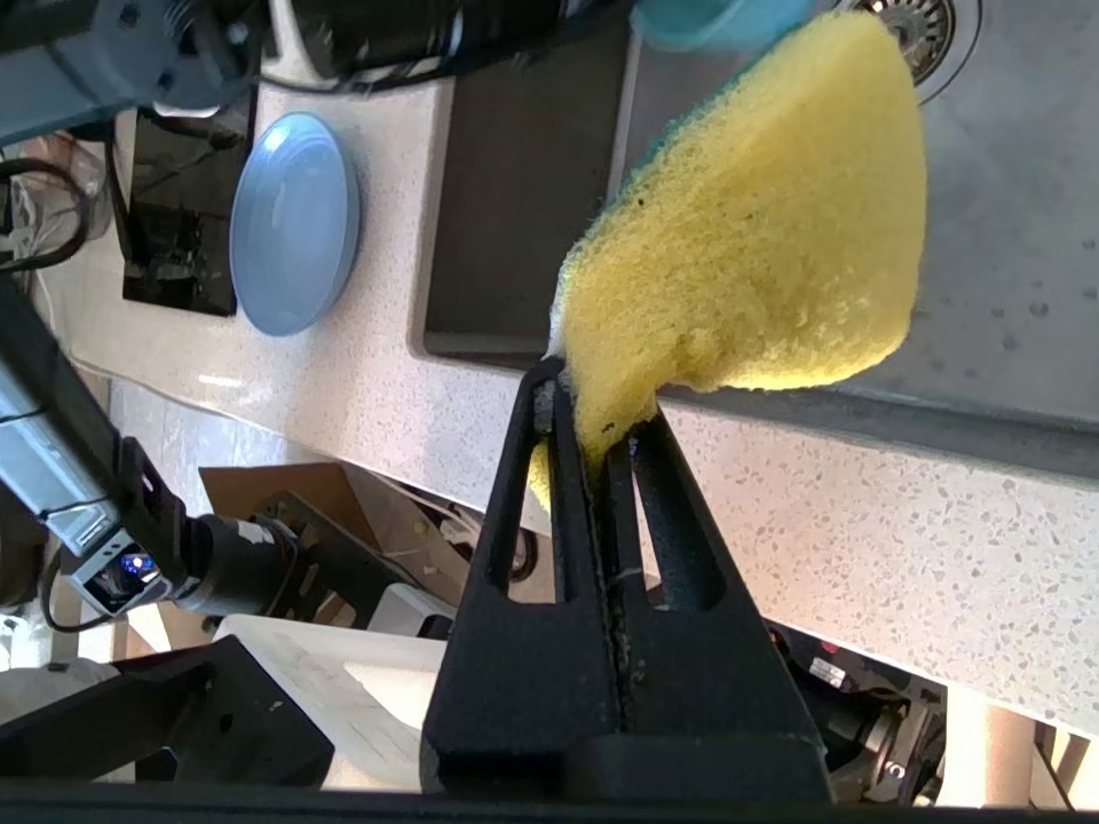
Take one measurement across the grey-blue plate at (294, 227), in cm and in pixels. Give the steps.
Actual span ≈ 19.6 cm
Endpoints: (284, 335), (305, 113)
Apparent span = √((305 - 284)² + (335 - 113)²) = 223 px
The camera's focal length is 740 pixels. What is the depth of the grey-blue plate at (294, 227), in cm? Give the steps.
Distance from the camera = focal length · actual span / apparent span = 740 · 19.6 / 223 = 65.0 cm
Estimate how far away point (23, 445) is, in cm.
43.8
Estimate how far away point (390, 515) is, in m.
1.94
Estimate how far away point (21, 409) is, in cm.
42.1
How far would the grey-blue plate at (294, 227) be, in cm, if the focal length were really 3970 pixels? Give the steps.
Distance from the camera = focal length · actual span / apparent span = 3970 · 19.6 / 223 = 348.9 cm
